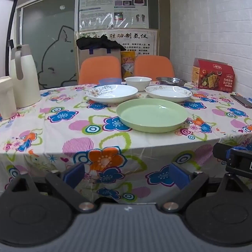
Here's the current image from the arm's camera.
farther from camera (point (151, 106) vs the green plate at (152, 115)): Point (151, 106).
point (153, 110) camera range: 40.5 cm.
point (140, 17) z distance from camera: 128.7 cm.
